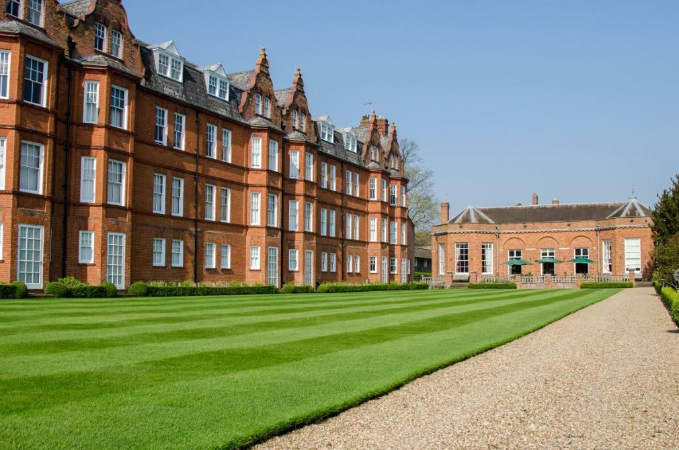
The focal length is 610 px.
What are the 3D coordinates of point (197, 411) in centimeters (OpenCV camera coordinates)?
(-149, 198, 642)

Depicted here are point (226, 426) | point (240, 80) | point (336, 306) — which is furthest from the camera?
point (240, 80)

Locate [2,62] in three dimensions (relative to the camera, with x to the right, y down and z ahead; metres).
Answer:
(-12.96, -6.25, 23.76)

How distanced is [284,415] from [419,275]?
6803 cm

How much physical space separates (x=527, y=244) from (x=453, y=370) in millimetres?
56361

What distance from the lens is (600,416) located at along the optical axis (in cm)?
708

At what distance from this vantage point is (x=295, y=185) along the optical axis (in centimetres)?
4060

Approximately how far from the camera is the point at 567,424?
6.71 metres

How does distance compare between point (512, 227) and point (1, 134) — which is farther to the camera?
point (512, 227)

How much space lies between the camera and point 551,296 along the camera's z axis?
32805mm

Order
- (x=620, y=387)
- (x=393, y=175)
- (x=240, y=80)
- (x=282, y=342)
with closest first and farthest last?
(x=620, y=387) → (x=282, y=342) → (x=240, y=80) → (x=393, y=175)

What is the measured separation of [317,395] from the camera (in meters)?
7.38

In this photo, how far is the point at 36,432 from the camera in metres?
5.46

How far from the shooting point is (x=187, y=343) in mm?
10672

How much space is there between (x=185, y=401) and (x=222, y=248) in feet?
93.0

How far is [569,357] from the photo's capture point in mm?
11353

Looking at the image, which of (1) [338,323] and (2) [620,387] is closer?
(2) [620,387]

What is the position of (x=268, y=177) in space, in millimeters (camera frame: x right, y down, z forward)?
(-4330, -2915, 37236)

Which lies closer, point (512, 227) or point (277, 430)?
point (277, 430)

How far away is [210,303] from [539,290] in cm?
2998

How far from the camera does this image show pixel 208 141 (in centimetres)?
3421

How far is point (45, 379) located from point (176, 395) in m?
1.74

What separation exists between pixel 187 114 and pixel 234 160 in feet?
14.0
